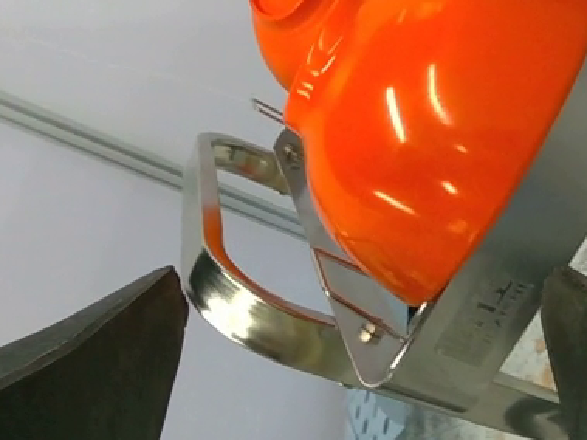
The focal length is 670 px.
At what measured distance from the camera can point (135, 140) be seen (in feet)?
3.345

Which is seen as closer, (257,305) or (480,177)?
(480,177)

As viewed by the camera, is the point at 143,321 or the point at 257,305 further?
the point at 257,305

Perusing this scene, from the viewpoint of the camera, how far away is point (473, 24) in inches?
5.98

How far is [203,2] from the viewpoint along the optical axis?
77.4 centimetres

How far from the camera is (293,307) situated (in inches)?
9.24

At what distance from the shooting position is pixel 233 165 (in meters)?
0.378

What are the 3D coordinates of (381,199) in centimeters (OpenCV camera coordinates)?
(2.2, -0.5, 16.5)

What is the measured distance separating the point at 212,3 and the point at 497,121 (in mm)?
675

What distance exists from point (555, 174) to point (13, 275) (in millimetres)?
875

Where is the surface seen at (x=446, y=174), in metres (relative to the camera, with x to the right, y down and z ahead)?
(0.036, -0.011, 0.155)

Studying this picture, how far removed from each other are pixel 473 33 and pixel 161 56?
2.475 feet

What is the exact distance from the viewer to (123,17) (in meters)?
0.815

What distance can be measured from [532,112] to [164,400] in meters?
0.102

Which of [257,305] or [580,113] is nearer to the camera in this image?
[580,113]

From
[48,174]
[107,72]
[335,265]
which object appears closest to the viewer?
[335,265]

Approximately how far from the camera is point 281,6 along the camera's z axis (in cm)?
32.3

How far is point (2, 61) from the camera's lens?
0.916 m

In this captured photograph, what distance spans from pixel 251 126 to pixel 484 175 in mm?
815

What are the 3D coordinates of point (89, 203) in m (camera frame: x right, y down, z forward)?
(-0.292, -0.024, 1.002)

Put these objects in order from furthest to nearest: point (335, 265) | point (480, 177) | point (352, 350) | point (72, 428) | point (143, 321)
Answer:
point (335, 265) → point (352, 350) → point (480, 177) → point (143, 321) → point (72, 428)

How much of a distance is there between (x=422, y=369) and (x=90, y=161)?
0.917m

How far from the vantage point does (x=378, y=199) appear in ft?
0.543
